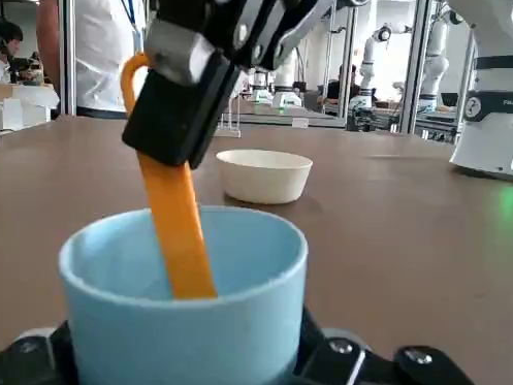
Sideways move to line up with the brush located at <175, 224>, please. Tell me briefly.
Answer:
Close to 0.6 centimeters left.
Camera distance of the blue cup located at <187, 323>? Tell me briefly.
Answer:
8.5 centimeters.
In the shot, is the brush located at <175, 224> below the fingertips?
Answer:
No.
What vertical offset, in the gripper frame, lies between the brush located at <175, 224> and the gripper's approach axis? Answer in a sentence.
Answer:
You need 3.5 centimeters up.
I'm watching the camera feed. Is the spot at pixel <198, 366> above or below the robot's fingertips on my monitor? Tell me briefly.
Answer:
In the image, the spot at pixel <198, 366> is below the robot's fingertips.
